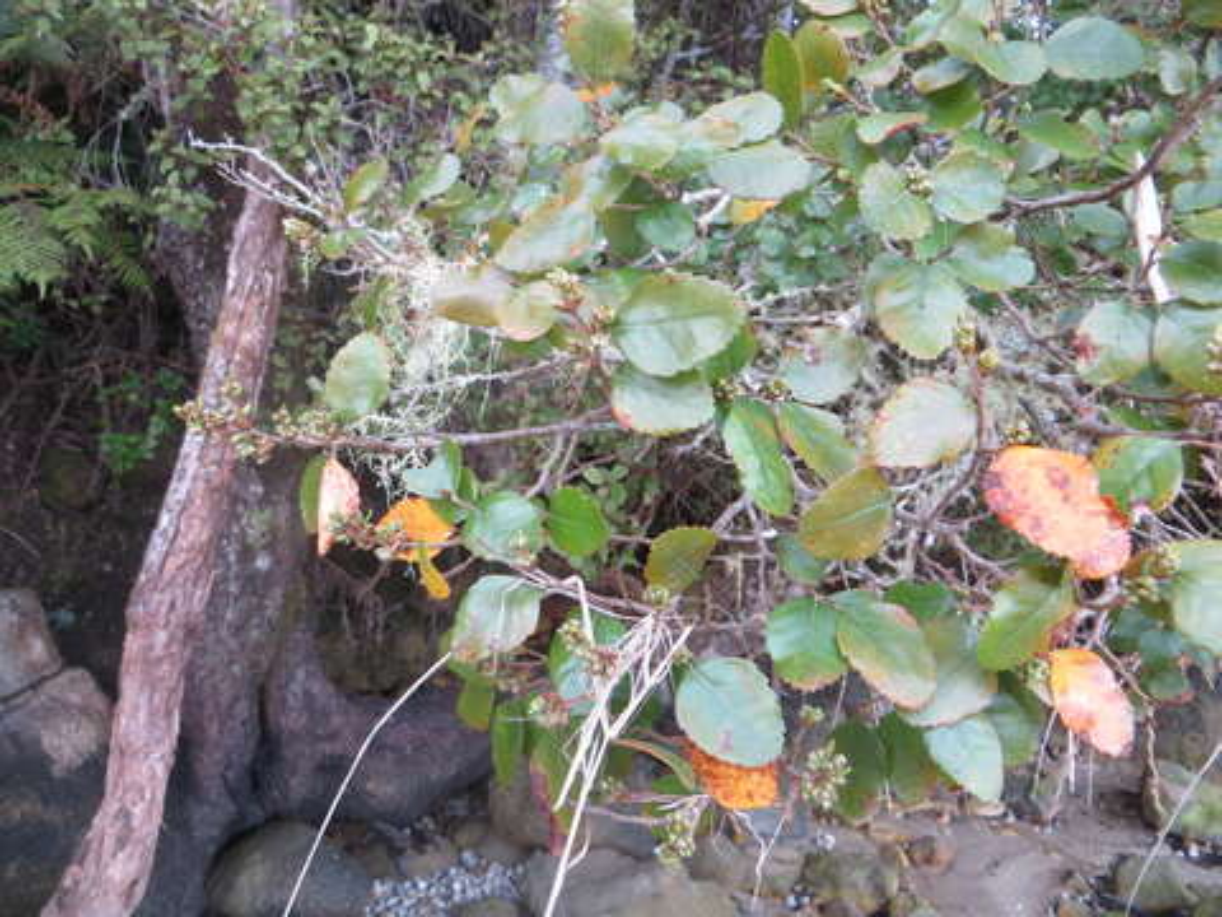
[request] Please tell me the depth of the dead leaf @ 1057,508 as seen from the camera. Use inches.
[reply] Estimated at 20.5 inches.
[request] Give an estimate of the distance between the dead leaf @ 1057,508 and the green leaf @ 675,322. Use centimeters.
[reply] Looks like 18.7 centimeters.
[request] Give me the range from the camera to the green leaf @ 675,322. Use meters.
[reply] The green leaf @ 675,322 sits about 0.587 meters away.
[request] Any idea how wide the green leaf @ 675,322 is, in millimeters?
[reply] 44 millimeters wide.
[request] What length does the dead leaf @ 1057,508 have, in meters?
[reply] 0.069 meters end to end.
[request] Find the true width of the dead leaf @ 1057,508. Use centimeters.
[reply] About 3.9 centimeters, judging by the image.
